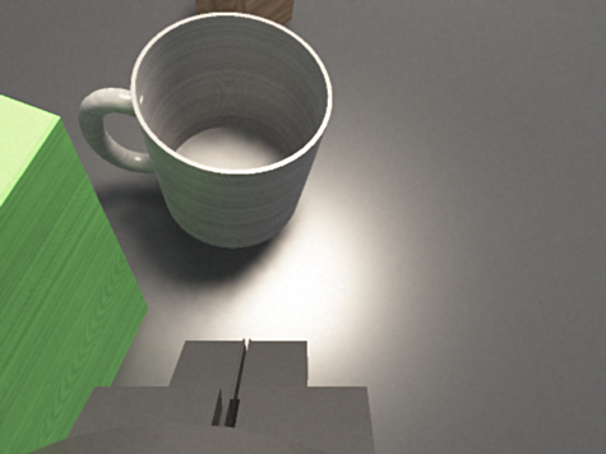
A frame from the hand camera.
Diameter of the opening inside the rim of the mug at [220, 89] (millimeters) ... 77
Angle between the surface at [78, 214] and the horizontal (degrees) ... 90
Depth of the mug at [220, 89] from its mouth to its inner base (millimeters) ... 77
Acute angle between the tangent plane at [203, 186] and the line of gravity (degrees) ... 2
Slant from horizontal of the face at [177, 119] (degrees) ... 87
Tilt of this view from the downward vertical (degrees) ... 26
